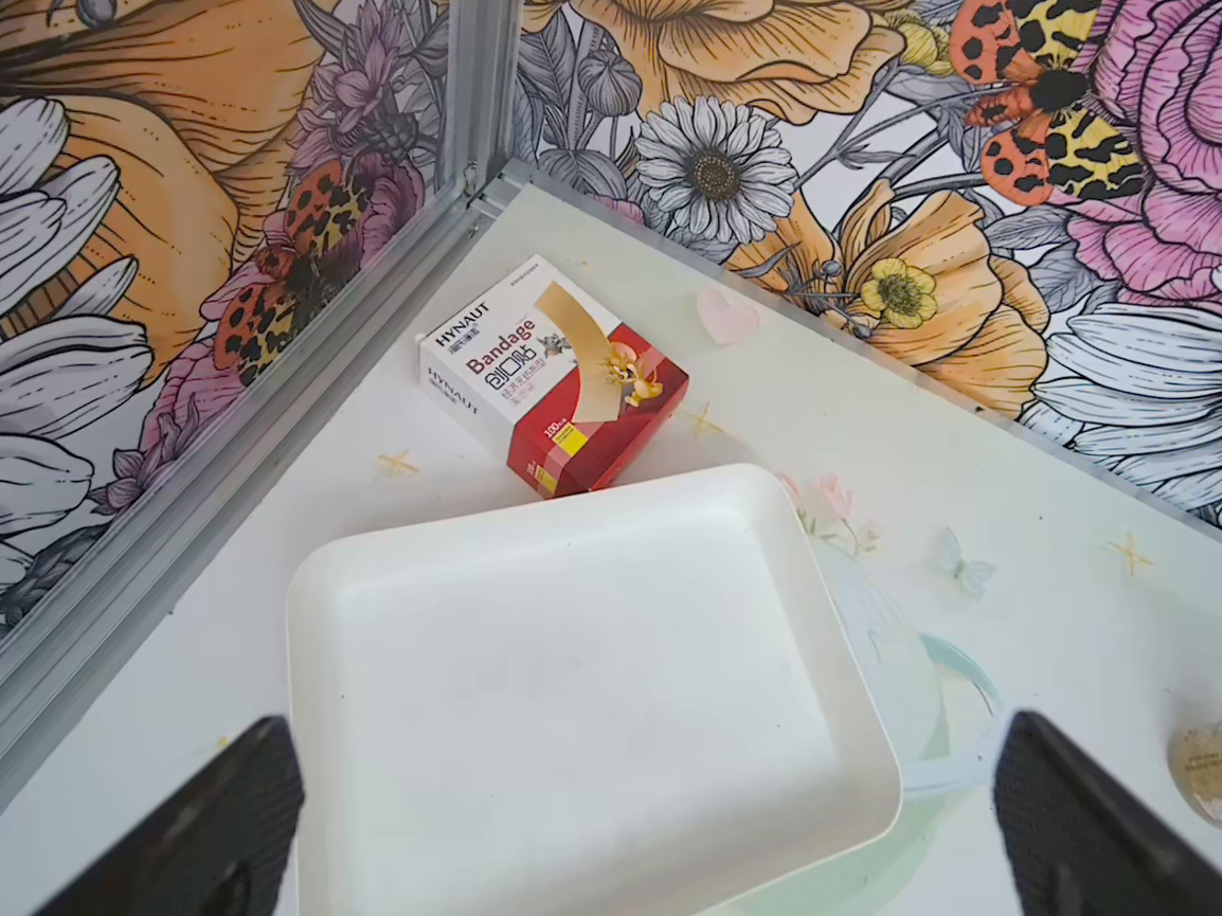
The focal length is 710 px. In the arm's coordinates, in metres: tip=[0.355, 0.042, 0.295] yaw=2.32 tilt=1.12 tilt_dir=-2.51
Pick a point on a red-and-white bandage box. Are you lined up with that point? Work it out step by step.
Red-and-white bandage box: at (541, 369)
Spot straight below the gripper: (504, 871)
Offset right in the image ≈ -0.010 m, ignoring height (the point only appears right of the landing spot because of the viewpoint)
Offset up in the image ≈ 0.232 m
Image right, in the arm's axes = (cos(yaw), sin(yaw)) = (cos(2.32), sin(2.32)) = (-0.681, 0.732)
Image up, in the arm's axes = (-sin(yaw), cos(yaw)) = (-0.732, -0.681)
Move = offset right × image right + offset up × image up = -0.010 × (-0.681, 0.732) + 0.232 × (-0.732, -0.681) = (-0.163, -0.165) m
Goal = tip + move = (0.355, 0.042) + (-0.163, -0.165) = (0.192, -0.123) m
Length of the move = √((-0.163)² + (-0.165)²) = 0.232 m
Lined up (within 0.02 m)? 0.232 ≥ 0.02, so no
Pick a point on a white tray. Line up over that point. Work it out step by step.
White tray: at (590, 731)
Spot straight below the gripper: (504, 871)
Offset right in the image ≈ 0.035 m
Offset up in the image ≈ 0.056 m
Image right, in the arm's axes = (cos(yaw), sin(yaw)) = (cos(2.32), sin(2.32)) = (-0.681, 0.732)
Image up, in the arm's axes = (-sin(yaw), cos(yaw)) = (-0.732, -0.681)
Move = offset right × image right + offset up × image up = 0.035 × (-0.681, 0.732) + 0.056 × (-0.732, -0.681) = (-0.065, -0.013) m
Goal = tip + move = (0.355, 0.042) + (-0.065, -0.013) = (0.290, 0.029) m
Length of the move = √((-0.065)² + (-0.013)²) = 0.066 m
Lined up before the move (within 0.02 m)? 0.066 ≥ 0.02, so no
